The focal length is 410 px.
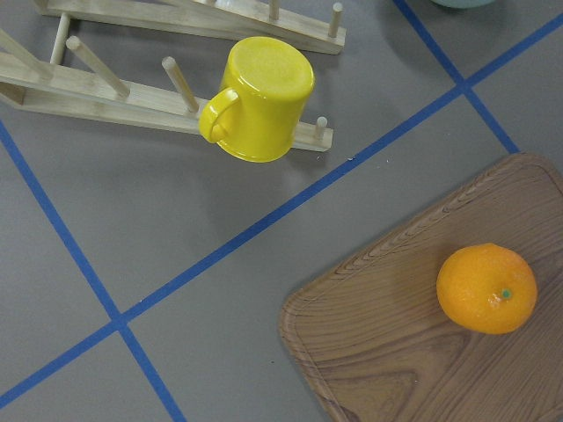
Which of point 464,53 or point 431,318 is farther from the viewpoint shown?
point 464,53

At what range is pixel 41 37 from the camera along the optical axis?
1.334ft

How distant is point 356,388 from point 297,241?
0.140 meters

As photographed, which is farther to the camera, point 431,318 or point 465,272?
point 431,318

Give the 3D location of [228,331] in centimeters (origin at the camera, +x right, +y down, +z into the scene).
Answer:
(-4.9, 10.9, 37.6)

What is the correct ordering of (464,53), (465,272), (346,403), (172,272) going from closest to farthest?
(465,272) < (346,403) < (172,272) < (464,53)

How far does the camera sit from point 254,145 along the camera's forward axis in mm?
322

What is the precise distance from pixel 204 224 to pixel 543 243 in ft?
1.033

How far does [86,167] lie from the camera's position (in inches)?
15.51

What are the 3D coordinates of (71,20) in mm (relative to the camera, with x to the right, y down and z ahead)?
(-212, -195, 411)

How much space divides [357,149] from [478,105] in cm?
12.9

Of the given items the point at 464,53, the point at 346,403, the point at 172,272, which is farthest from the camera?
the point at 464,53

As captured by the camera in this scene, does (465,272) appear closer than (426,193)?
Yes

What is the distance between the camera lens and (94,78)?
330mm

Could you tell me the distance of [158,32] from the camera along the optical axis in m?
0.410

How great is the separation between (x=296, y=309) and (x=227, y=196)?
0.125 meters

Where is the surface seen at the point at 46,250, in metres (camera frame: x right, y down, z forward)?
(-0.222, 0.035, 0.385)

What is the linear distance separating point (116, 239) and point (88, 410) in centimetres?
15.5

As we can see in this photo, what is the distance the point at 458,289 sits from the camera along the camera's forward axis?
1.066 feet

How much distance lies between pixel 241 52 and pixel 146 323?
252 millimetres

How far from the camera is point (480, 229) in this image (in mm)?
376

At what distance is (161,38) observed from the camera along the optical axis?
16.12 inches

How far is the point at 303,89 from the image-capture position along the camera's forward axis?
0.977 feet
